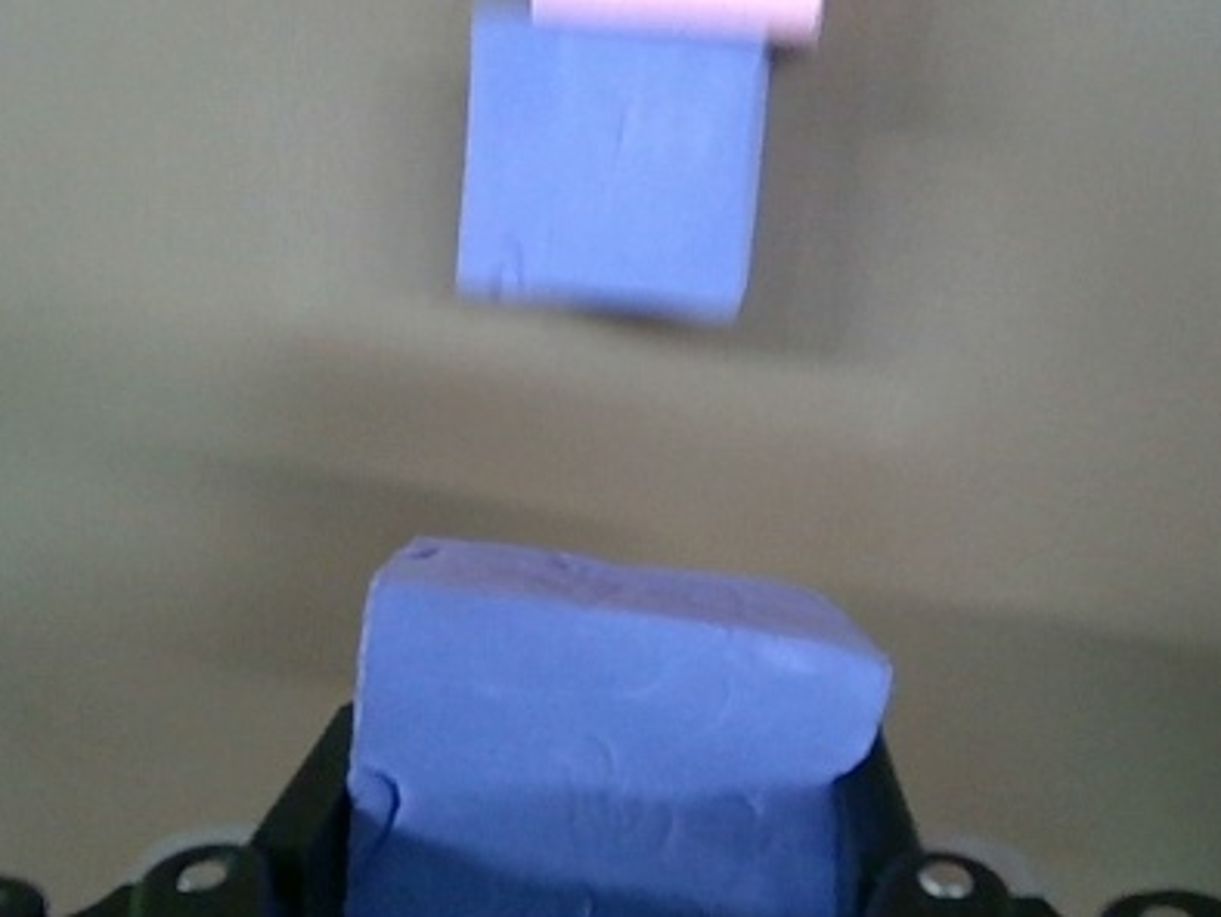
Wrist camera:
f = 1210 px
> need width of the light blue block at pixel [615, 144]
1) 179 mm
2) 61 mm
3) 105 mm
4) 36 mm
2
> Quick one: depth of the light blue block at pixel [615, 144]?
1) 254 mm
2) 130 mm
1
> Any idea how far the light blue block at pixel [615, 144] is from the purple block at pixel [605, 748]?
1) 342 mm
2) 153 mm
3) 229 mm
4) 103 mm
2
